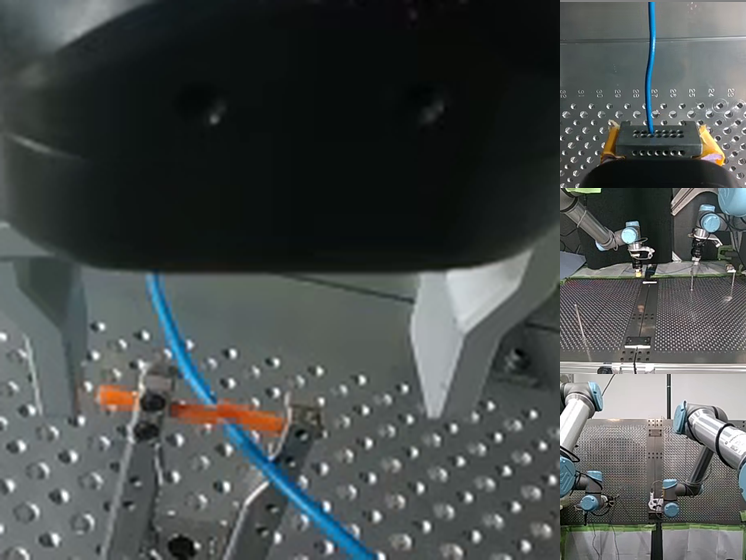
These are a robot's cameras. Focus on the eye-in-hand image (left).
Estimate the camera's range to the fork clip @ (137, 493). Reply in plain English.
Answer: From the viewpoint of this photo, the fork clip @ (137, 493) is 179 mm away.
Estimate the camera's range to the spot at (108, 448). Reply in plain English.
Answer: From the viewpoint of this photo, the spot at (108, 448) is 375 mm away.
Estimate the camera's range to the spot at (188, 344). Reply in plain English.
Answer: From the viewpoint of this photo, the spot at (188, 344) is 435 mm away.
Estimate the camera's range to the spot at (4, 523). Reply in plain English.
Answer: From the viewpoint of this photo, the spot at (4, 523) is 332 mm away.
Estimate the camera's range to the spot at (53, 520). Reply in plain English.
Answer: From the viewpoint of this photo, the spot at (53, 520) is 338 mm away.
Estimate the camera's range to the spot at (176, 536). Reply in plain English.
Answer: From the viewpoint of this photo, the spot at (176, 536) is 195 mm away.
